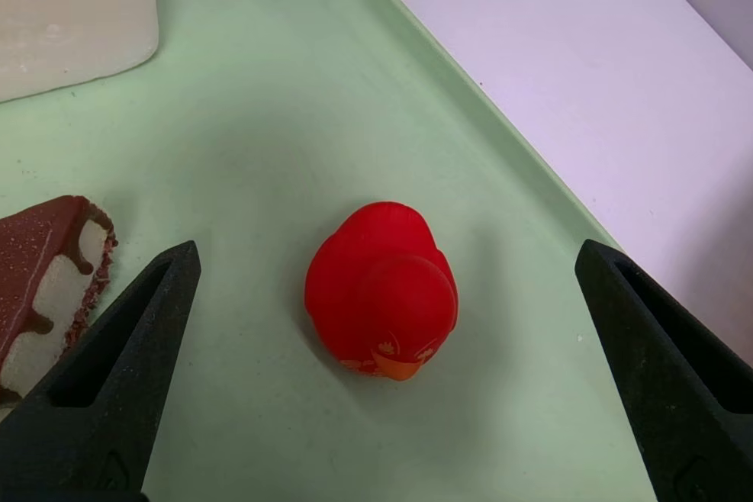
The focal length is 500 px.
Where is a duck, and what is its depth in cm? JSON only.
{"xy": [381, 290], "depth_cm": 12.3}
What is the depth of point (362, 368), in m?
0.137
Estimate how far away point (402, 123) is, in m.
0.185
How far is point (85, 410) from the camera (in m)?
0.071
